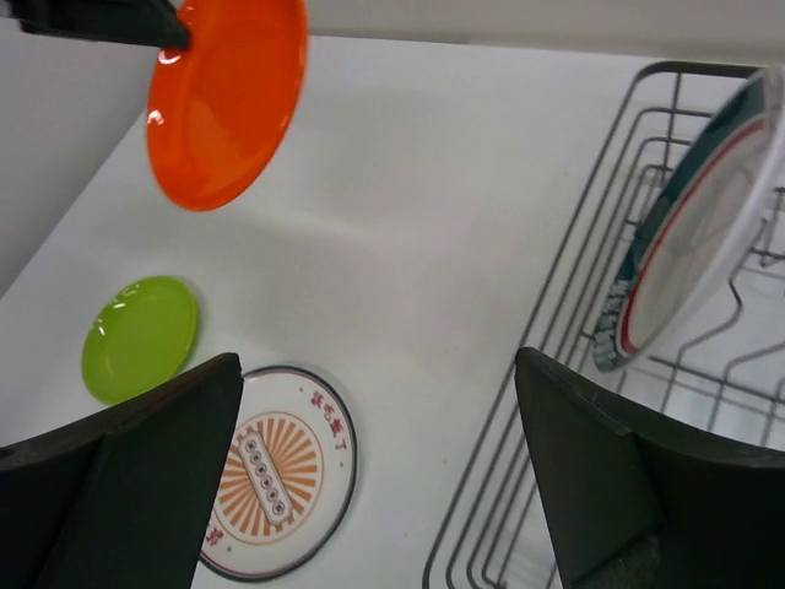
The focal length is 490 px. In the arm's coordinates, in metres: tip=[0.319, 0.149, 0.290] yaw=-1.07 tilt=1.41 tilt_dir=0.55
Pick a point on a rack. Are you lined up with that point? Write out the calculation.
Rack: pixel (498, 426)
Going straight down, the gripper lands at: (495, 490)
Offset right in the image ~ 0.009 m
Offset up in the image ~ 0.048 m
Image right, in the arm's axes = (cos(yaw), sin(yaw)) = (cos(-1.07), sin(-1.07)) = (0.480, -0.877)
Image up, in the arm's axes = (-sin(yaw), cos(yaw)) = (0.877, 0.480)
Move = offset right * image right + offset up * image up = 0.009 * (0.480, -0.877) + 0.048 * (0.877, 0.480) = (0.046, 0.015) m
Goal = tip + move = (0.319, 0.149) + (0.046, 0.015) = (0.365, 0.164) m
Distance to move = sqrt(0.046**2 + 0.015**2) = 0.048 m
Lined up (within 0.02 m)? 0.048 >= 0.02, so no
